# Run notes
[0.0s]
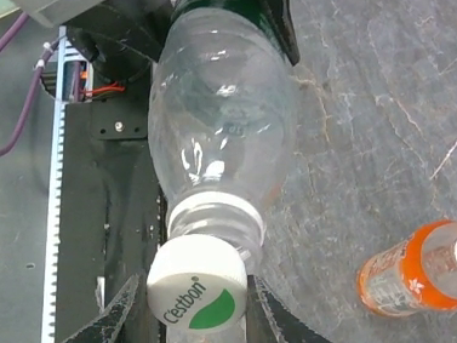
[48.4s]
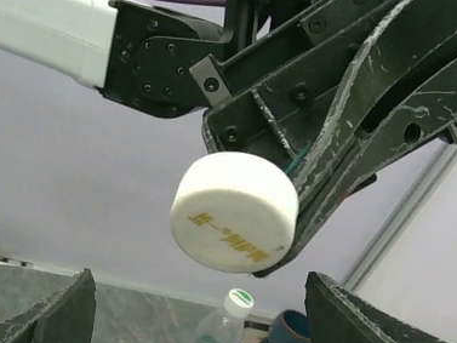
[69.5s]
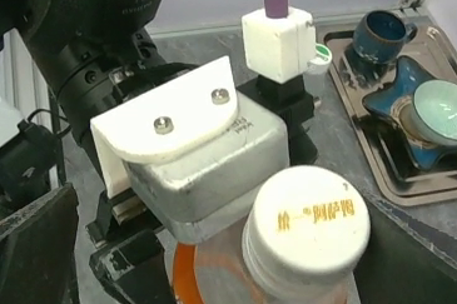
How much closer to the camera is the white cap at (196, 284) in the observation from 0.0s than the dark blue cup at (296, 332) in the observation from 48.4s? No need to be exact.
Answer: 74 centimeters
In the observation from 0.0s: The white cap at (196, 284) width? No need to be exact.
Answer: About 3 centimeters
